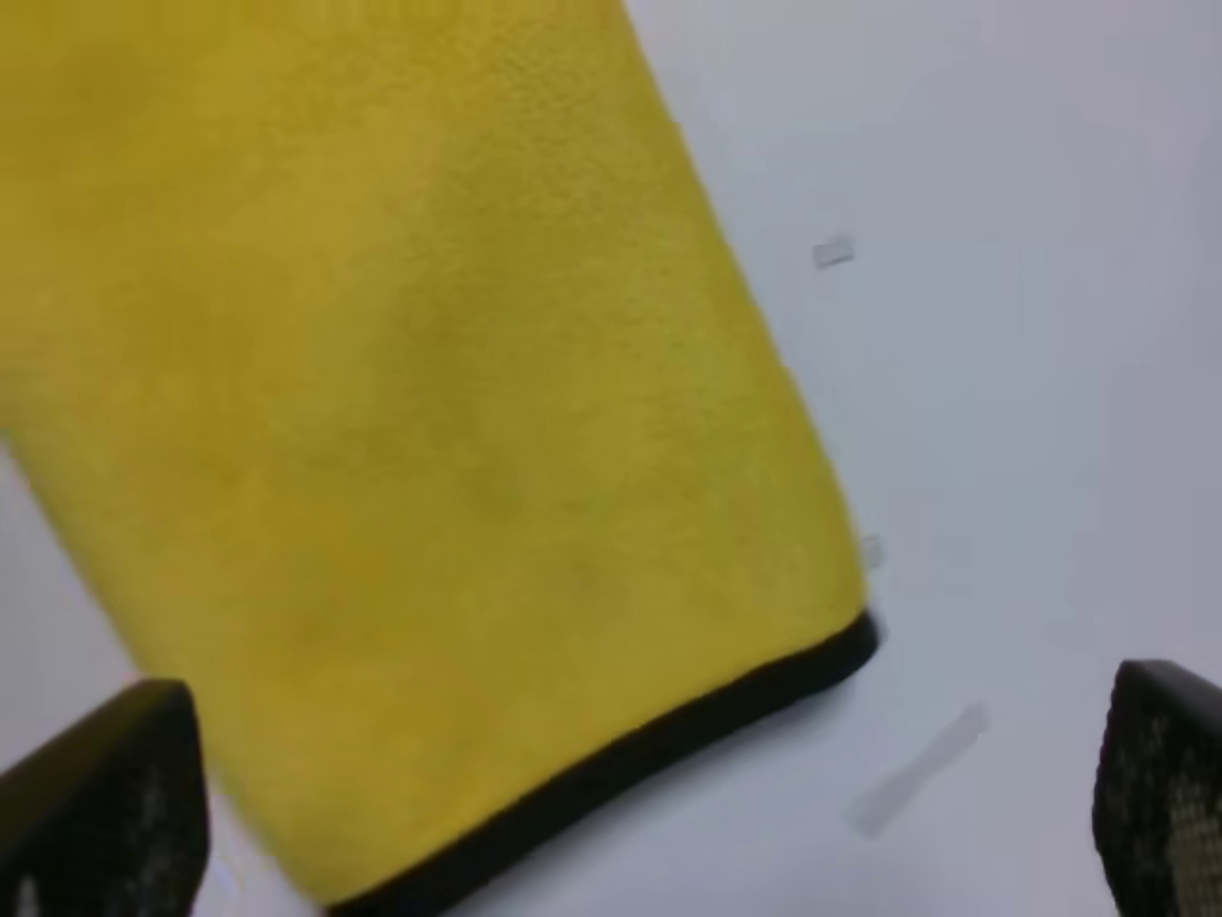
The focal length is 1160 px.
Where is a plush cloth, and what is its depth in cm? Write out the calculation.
Pixel: (405, 419)
Edge pixels: (59, 530), (717, 231)
Apparent span = √((717 - 59)² + (530 - 231)²) = 723 px
Actual span ≈ 14.1 cm
Depth = focal length × actual span / apparent span = 1160 × 14.1 / 723 = 22.6 cm
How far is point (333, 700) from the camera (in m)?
0.225
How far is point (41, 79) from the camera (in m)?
0.208
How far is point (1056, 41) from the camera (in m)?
0.268
